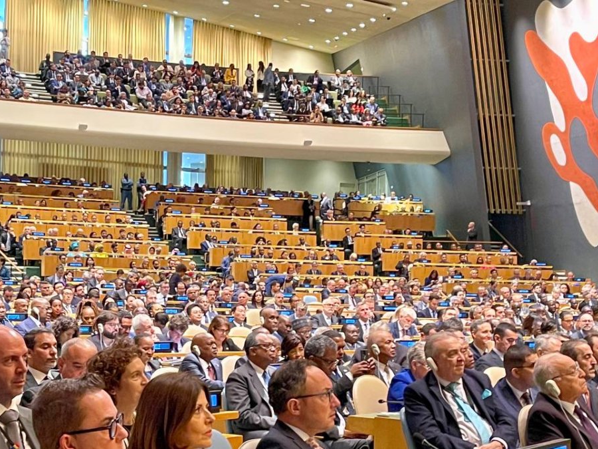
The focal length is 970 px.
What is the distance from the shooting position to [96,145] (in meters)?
23.4

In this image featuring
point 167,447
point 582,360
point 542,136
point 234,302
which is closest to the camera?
point 167,447

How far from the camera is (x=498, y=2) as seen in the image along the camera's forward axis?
23.7m

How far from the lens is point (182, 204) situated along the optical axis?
71.3 ft

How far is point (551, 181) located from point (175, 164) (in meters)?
11.2

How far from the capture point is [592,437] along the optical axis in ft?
14.3

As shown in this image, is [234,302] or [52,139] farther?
[52,139]

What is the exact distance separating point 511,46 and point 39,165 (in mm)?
12883

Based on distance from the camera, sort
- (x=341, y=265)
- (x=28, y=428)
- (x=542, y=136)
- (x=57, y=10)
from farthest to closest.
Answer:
(x=57, y=10) → (x=542, y=136) → (x=341, y=265) → (x=28, y=428)

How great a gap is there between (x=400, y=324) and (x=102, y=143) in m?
14.7

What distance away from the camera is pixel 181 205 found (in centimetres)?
2160

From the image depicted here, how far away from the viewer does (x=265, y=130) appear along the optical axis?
2372cm

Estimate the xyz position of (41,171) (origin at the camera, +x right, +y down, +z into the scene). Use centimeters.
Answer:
(-706, -144, 2649)

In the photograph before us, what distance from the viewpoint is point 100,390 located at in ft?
8.36

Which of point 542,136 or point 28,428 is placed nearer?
point 28,428

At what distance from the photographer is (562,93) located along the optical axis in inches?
859

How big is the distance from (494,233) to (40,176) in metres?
12.0

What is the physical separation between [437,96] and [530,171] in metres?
3.27

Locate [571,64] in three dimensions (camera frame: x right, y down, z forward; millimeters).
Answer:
(6020, -3544, 21546)

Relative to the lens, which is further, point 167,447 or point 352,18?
point 352,18

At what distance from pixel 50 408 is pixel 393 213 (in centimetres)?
2170

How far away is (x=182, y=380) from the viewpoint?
9.15 feet

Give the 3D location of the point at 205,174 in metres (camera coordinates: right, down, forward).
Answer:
(-2.77, -1.48, 28.76)
